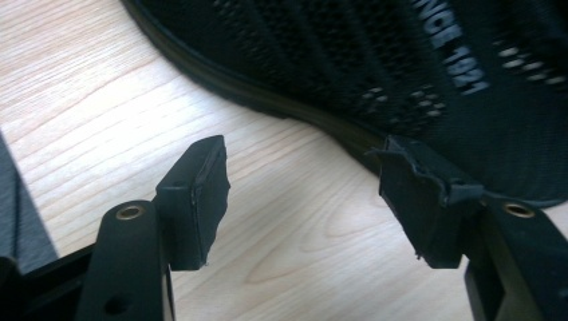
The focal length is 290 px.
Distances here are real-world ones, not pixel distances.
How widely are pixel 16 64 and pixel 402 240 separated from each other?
0.225 metres

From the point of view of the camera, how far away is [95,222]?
0.141 metres

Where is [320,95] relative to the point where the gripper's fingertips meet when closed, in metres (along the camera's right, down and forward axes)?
(0.012, -0.025, 0.027)

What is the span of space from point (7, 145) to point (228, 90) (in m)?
0.114

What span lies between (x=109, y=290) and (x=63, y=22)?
17.5 centimetres

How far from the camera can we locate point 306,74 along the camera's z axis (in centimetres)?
13.1

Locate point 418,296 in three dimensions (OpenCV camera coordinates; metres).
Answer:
(0.069, 0.070, 0.149)

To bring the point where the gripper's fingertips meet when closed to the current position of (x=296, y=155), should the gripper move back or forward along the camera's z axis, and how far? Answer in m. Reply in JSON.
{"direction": "forward", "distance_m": 0.051}

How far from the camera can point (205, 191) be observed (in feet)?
0.266

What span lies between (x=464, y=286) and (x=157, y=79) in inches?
7.81

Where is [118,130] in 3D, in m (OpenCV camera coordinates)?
(-0.087, -0.016, 0.152)

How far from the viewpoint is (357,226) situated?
154 mm

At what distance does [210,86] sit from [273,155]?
0.052 metres

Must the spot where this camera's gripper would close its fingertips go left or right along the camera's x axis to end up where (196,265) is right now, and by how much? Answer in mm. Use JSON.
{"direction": "left", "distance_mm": 29}

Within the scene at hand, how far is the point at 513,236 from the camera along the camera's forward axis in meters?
0.061

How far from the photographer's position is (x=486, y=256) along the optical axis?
6.8cm

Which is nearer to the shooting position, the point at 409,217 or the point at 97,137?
the point at 409,217

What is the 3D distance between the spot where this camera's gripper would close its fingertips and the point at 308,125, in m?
0.056

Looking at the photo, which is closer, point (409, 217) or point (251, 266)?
point (409, 217)

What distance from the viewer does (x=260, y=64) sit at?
138 mm

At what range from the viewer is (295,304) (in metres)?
0.143

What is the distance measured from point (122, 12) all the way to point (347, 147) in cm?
15.0

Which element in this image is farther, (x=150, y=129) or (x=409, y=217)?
(x=150, y=129)

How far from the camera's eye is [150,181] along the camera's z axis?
147 mm

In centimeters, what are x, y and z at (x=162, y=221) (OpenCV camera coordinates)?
(-3.1, 1.6, 7.5)
